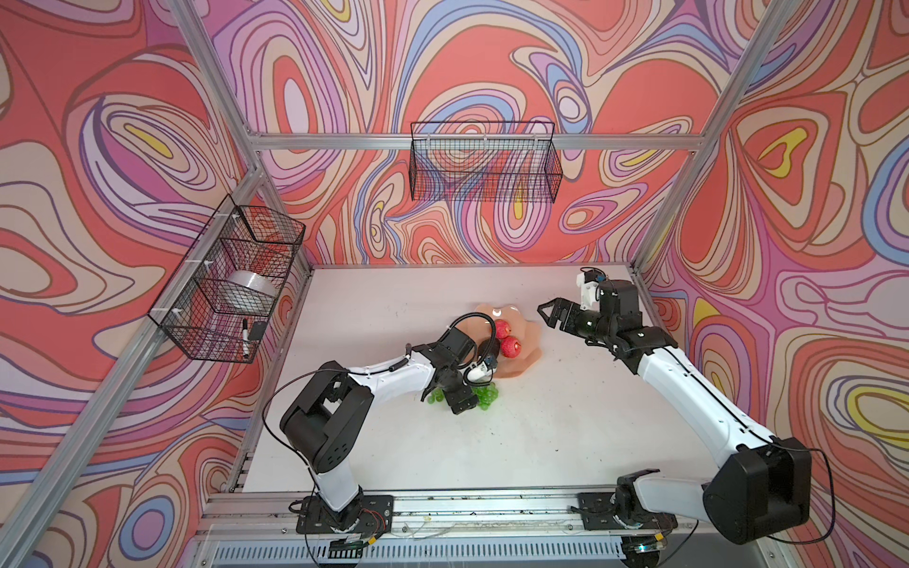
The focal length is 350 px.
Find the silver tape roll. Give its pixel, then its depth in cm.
(263, 287), 74.5 cm
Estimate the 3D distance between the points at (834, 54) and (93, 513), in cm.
145.7
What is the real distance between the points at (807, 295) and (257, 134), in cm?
127.6
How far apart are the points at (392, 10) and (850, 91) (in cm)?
86.4
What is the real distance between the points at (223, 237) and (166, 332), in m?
0.245
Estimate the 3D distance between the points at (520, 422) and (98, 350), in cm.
82.9
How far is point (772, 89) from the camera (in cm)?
74.9
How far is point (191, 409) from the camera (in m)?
0.729
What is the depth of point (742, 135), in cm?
83.2
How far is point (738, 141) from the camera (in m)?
0.841
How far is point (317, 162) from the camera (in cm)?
98.0
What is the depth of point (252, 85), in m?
0.826
